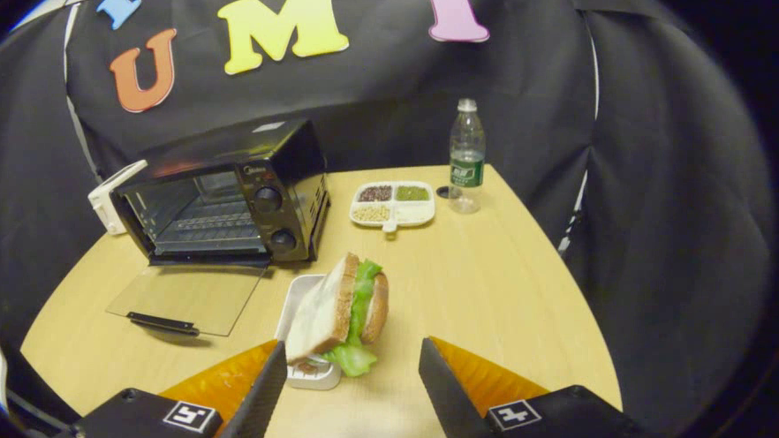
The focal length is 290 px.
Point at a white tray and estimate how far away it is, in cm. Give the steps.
Pixel: (408, 213)
Endpoints: (350, 206), (434, 206)
Apparent span = 434 - 350 = 84 px
True span: about 16.3 cm
Depth = focal length * true span / apparent span = 290 * 16.3 / 84 = 56.3 cm
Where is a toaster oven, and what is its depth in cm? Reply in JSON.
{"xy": [224, 202], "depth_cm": 56.4}
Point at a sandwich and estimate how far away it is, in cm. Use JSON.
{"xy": [342, 310], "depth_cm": 20.6}
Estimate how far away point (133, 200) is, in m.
0.404
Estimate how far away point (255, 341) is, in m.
0.323
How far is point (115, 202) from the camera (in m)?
0.372
